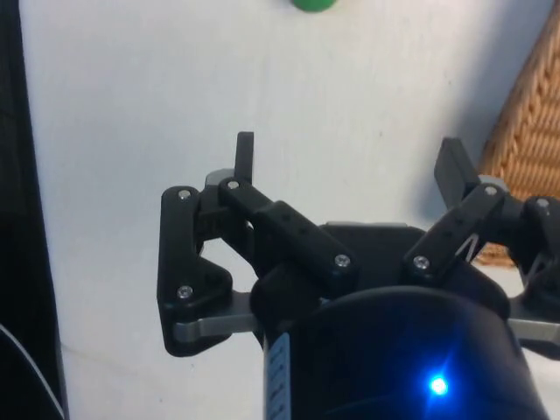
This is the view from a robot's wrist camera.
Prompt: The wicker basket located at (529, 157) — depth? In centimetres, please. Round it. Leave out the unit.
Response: 47

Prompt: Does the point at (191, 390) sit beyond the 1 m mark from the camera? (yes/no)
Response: No.

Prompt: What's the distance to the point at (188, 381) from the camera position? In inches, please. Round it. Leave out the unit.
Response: 27

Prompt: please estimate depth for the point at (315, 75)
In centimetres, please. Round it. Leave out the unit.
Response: 44

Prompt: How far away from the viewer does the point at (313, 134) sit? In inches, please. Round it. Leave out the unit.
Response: 18

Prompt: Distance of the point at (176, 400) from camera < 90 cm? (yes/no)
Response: Yes.

